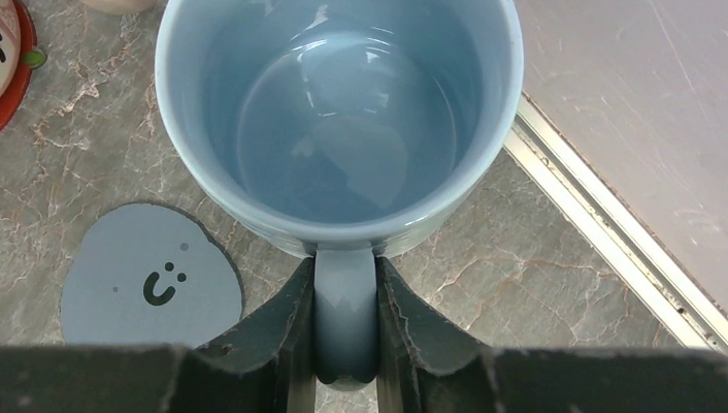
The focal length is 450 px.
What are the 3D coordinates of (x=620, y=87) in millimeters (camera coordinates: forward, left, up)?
(194, -110, 51)

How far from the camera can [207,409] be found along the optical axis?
0.046m

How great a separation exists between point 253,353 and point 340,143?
0.101m

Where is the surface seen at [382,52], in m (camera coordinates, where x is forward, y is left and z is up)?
(0.158, -0.006, 0.054)

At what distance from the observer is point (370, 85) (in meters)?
0.159

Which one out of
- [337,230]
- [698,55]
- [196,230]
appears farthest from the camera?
[196,230]

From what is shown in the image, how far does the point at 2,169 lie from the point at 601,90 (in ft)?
0.915

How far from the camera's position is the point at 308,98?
0.159 m

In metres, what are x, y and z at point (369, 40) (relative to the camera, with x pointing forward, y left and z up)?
(0.157, -0.002, 0.058)

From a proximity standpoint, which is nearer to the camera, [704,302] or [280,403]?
[280,403]

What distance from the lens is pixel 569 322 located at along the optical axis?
205 millimetres

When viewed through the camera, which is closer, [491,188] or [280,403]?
[280,403]

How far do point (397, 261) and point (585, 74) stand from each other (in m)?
0.121

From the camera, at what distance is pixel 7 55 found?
18.9 centimetres

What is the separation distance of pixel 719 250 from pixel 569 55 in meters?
0.121

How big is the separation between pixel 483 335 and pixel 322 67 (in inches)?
5.34

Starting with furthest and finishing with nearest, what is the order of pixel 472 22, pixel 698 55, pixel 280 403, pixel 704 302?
1. pixel 704 302
2. pixel 698 55
3. pixel 472 22
4. pixel 280 403

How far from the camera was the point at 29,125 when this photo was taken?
204 millimetres

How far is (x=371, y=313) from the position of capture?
0.111m

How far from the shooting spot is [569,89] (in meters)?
0.222

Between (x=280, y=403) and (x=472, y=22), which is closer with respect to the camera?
(x=280, y=403)

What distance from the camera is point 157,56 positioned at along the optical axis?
0.109m

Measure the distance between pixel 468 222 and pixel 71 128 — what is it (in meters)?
0.190
